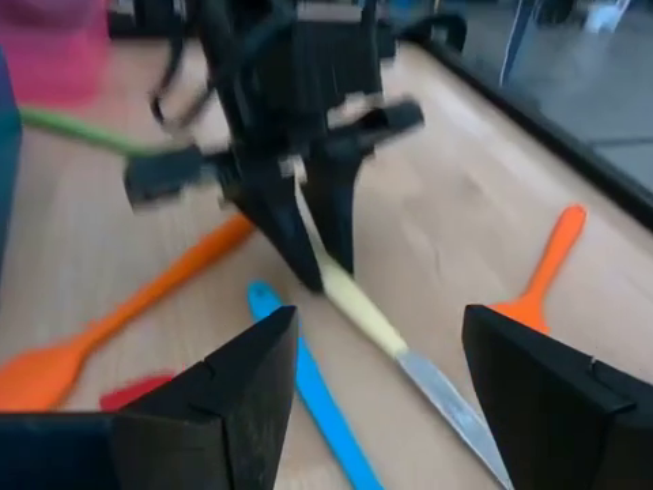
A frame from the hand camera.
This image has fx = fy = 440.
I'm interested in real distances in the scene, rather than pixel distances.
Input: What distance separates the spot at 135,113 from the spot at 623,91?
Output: 384.1 cm
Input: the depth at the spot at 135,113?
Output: About 41.5 cm.
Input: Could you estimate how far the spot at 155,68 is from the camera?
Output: Somewhere near 50.1 cm.
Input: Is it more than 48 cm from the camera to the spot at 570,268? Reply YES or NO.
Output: NO.
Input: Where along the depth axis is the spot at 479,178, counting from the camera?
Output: Its depth is about 39.0 cm.
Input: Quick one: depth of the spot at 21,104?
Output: 40.2 cm from the camera.
